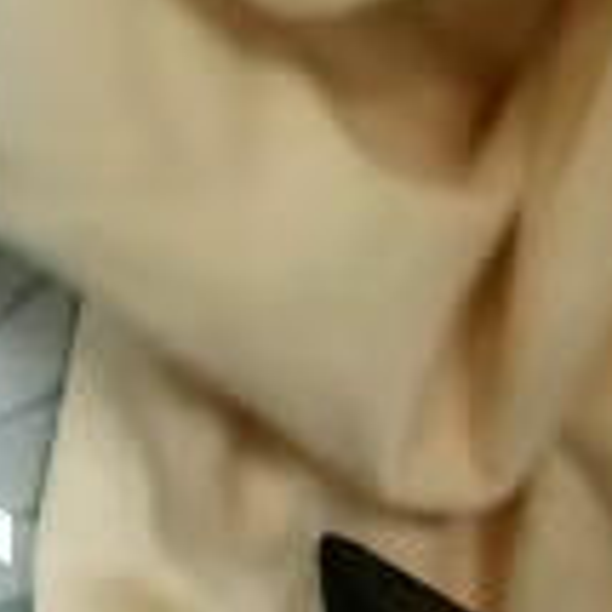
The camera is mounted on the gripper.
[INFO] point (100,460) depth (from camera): 0.19 meters
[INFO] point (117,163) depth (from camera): 0.17 meters
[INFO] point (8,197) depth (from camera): 0.17 meters
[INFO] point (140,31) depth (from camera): 0.17 meters
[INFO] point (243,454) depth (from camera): 0.21 meters
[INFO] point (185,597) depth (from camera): 0.22 meters
